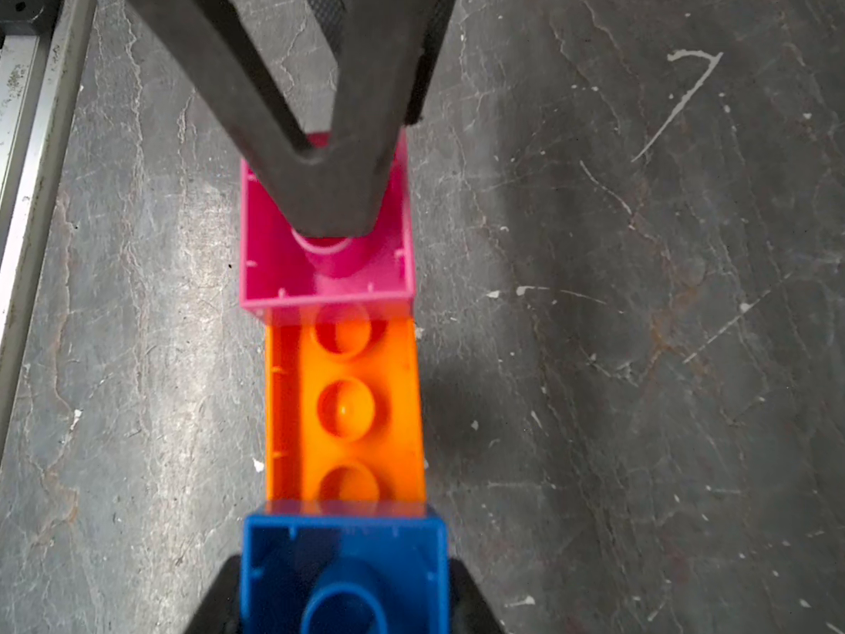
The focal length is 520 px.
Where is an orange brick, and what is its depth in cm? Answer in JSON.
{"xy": [345, 452], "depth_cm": 10.4}
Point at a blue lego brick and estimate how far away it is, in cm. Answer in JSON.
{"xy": [345, 587], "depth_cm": 7.9}
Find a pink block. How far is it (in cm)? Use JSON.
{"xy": [299, 275], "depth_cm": 10.5}
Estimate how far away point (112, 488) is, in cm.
23.8
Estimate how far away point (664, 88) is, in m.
0.25
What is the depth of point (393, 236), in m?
0.10
